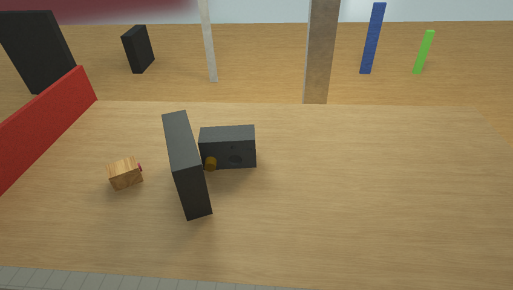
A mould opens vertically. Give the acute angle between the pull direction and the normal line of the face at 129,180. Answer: Roughly 90°
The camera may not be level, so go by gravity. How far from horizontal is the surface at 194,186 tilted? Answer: Roughly 90°
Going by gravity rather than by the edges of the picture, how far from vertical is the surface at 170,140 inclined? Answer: Roughly 90°
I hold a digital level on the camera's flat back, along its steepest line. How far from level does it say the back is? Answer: Roughly 50°
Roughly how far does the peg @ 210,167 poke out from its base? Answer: Roughly 1.1 inches
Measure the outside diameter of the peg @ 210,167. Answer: Roughly 1.3 inches
